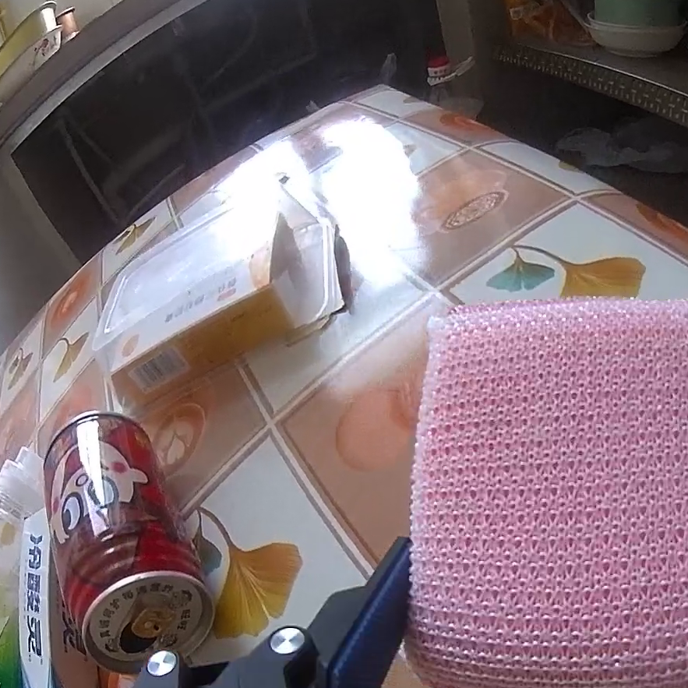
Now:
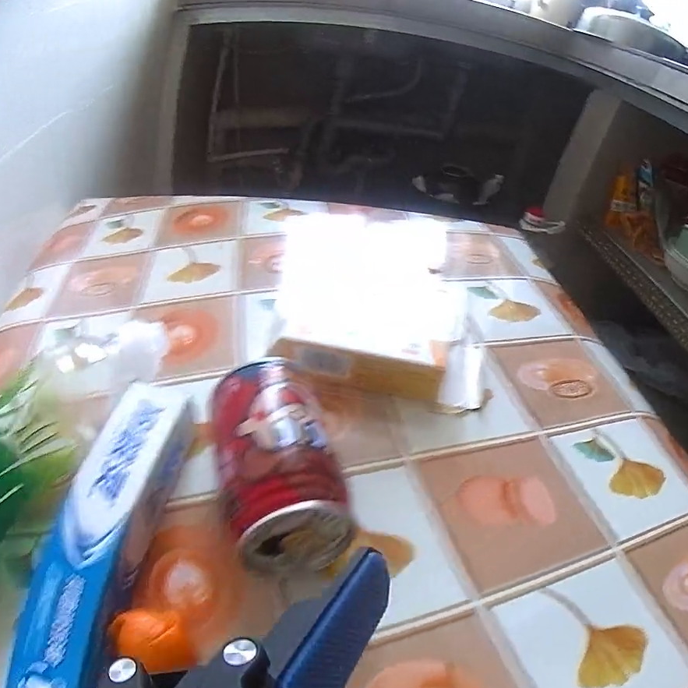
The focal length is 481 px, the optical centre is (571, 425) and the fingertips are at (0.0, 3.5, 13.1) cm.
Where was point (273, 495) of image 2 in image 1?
[79, 597]
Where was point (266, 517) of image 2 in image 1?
[84, 623]
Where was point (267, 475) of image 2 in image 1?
[68, 575]
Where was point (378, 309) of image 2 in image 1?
[192, 273]
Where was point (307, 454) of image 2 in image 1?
[87, 531]
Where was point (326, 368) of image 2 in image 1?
[166, 372]
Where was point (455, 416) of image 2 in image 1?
[319, 332]
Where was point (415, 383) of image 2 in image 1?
[255, 323]
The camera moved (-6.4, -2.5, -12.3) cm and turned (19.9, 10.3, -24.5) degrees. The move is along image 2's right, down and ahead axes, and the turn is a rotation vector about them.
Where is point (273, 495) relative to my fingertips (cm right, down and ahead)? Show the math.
Same point in image 1: (79, 597)
Lens distortion: too large to triangulate
Depth ≈ 16.3 cm
Right of the camera ≈ -11.8 cm
Down from the camera ≈ 2.8 cm
From the fingertips = (right, down, depth) - fingertips = (-11.8, 2.8, 16.3) - (0.0, 3.5, 13.1) = (-11.8, -0.7, 3.2) cm
If I closed now, would that point be between the fingertips? no
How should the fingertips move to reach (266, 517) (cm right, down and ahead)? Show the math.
Same point in image 1: (84, 623)
Lens distortion: too large to triangulate
Depth ≈ 15.9 cm
Right of the camera ≈ -12.0 cm
Down from the camera ≈ 3.6 cm
From the fingertips = (right, down, depth) - fingertips = (-12.0, 3.6, 15.9) - (0.0, 3.5, 13.1) = (-12.0, 0.1, 2.8) cm
If I closed now, would that point be between the fingertips? no
